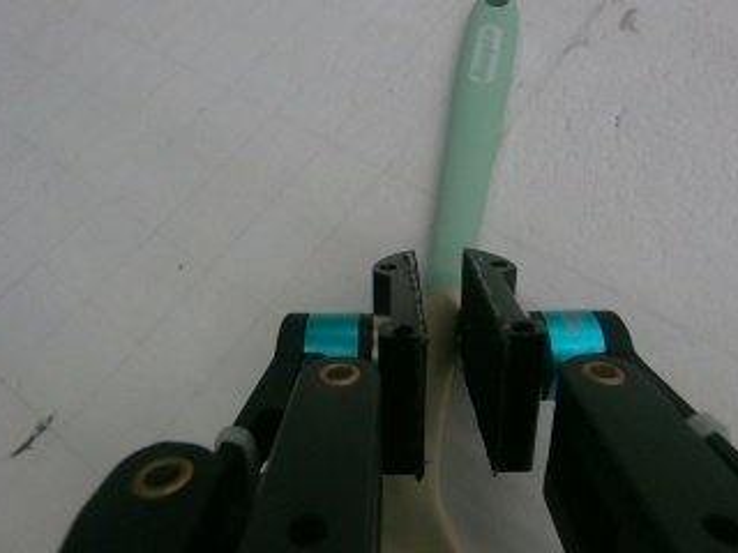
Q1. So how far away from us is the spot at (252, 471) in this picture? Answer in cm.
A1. 6.3

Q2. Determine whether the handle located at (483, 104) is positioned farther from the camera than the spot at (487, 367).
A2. yes

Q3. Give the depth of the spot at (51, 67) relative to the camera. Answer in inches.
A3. 6.6

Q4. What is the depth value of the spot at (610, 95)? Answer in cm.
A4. 14.0

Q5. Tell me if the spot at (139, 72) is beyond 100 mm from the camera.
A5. yes

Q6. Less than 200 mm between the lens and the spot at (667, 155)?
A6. yes

